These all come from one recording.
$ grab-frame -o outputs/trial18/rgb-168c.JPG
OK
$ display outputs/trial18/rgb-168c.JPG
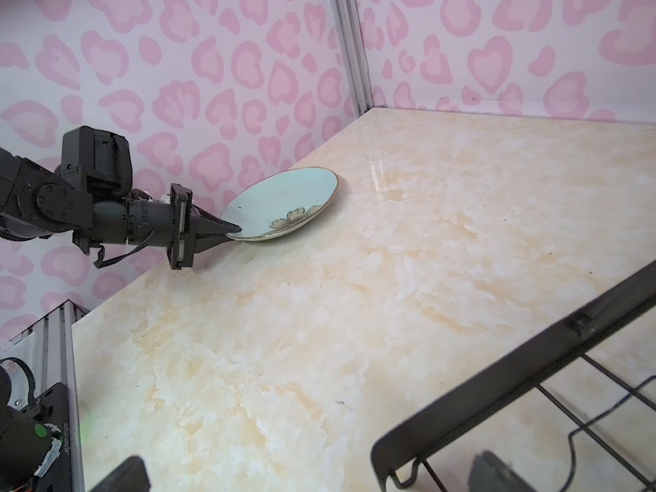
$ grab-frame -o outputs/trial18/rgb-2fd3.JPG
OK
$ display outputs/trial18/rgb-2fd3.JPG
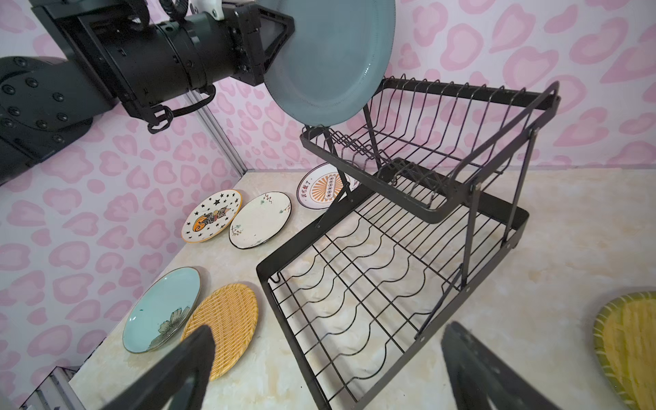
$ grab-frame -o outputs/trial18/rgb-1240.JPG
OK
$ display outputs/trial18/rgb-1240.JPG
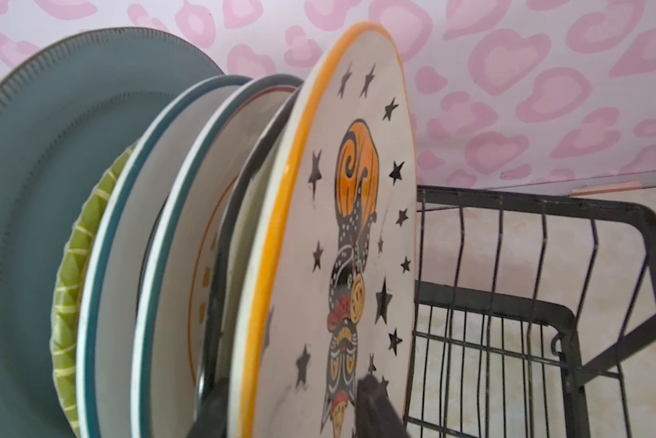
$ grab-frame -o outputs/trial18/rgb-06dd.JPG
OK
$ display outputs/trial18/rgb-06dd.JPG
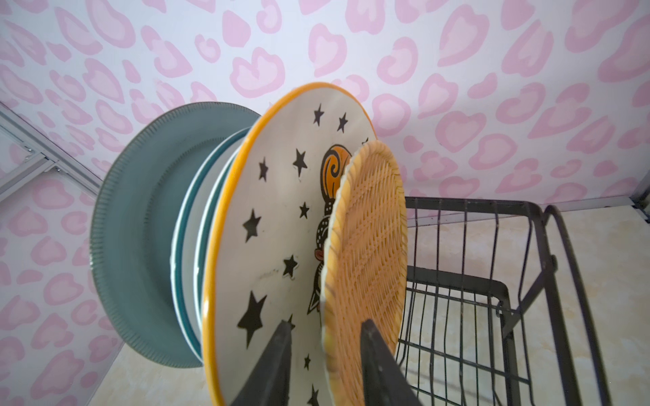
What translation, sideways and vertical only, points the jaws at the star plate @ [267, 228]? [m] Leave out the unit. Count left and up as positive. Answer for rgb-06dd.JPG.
[+0.027, +0.024]

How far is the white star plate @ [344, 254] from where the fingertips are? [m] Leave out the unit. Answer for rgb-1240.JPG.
0.074

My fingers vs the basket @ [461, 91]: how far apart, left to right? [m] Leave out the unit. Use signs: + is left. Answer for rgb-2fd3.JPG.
-0.196

